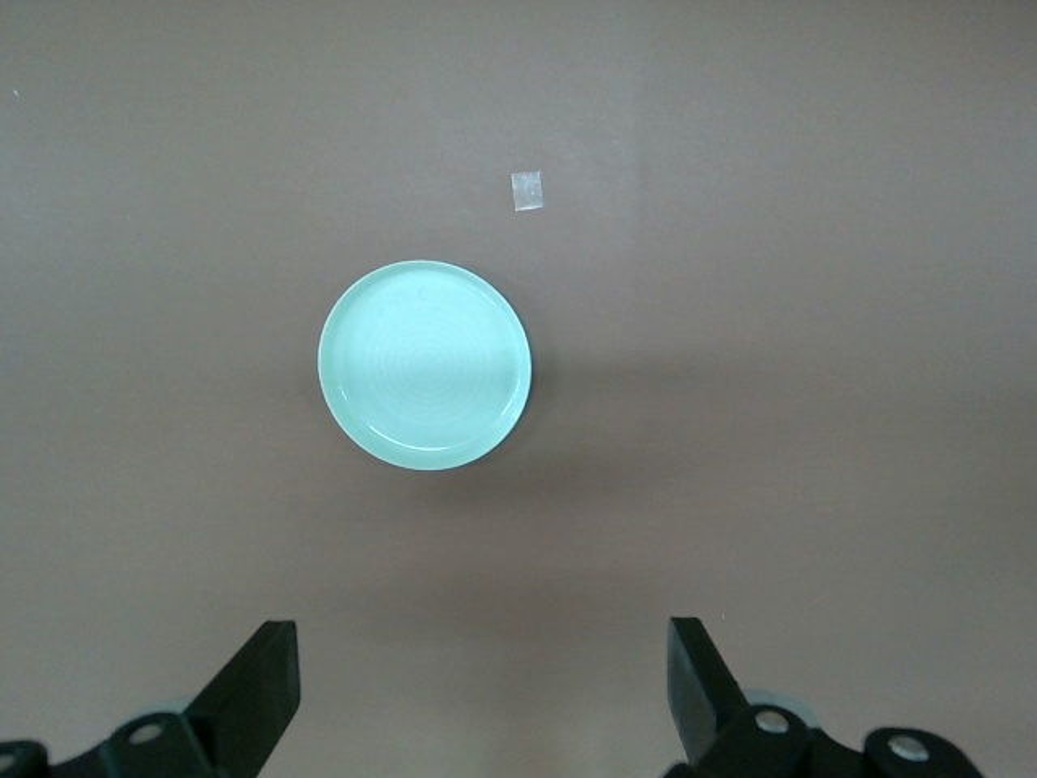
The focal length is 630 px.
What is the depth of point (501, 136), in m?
0.514
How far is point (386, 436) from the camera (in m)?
0.573
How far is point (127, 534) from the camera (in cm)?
60.2
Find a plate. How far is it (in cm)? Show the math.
Position in the image: (423, 352)
Opposite edges: (349, 289), (500, 440)
Size in the image = √((500 - 349)² + (440 - 289)²) = 214 px
Physical size ≈ 18.6 cm
Depth = focal length · physical size / size in the image = 630 · 18.6 / 214 = 54.8 cm
